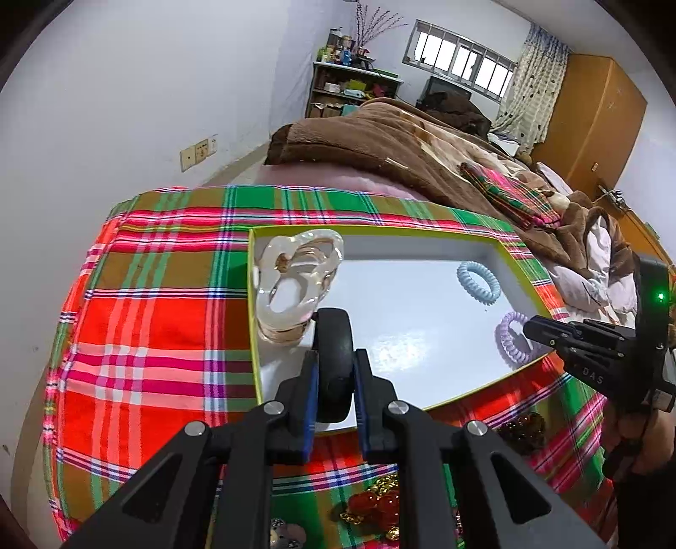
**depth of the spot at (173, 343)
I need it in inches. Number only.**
5.8

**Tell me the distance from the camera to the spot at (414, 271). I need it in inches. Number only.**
9.4

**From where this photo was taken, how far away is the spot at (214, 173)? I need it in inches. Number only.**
42.1

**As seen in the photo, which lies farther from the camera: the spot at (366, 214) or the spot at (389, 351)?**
spot at (366, 214)

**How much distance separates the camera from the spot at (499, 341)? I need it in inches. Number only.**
8.0

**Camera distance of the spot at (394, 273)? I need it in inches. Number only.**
9.1

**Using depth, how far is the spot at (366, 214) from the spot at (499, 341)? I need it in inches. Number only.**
7.9

